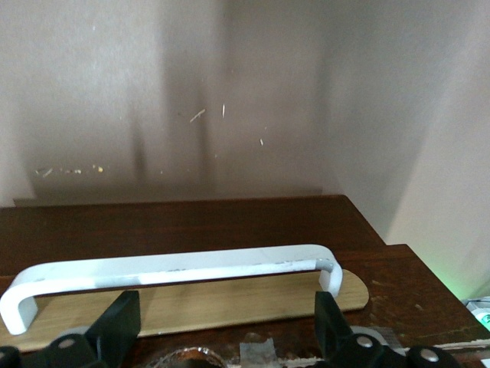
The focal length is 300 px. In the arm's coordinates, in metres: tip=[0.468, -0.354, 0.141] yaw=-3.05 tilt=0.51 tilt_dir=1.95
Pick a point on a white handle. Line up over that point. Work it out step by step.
White handle: at (171, 264)
Where the gripper would land: (211, 168)
Offset right in the image: about -0.027 m
Offset up in the image: about 0.029 m, ignoring height (the point only appears below the landing spot because of the viewpoint)
Image right, in the arm's axes = (cos(yaw), sin(yaw)) = (cos(-3.05), sin(-3.05)) = (-0.996, -0.091)
Image up, in the arm's axes = (-sin(yaw), cos(yaw)) = (0.091, -0.996)
Move = offset right * image right + offset up * image up = -0.027 * (-0.996, -0.091) + 0.029 * (0.091, -0.996) = (0.030, -0.026) m
Target = tip + move = (0.468, -0.354) + (0.030, -0.026) = (0.498, -0.380) m
Length of the move = sqrt(0.030^2 + (-0.026)^2) = 0.040 m
Lined up before moving (within 0.02 m)? 0.040 >= 0.02, so no
